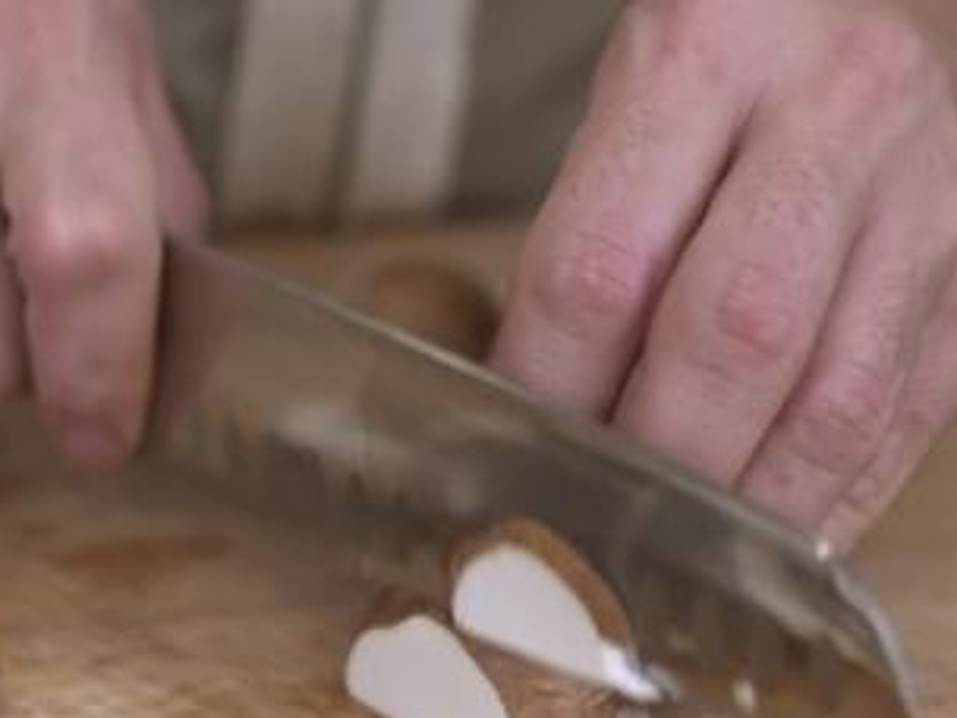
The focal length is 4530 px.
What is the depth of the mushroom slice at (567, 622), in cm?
79.2
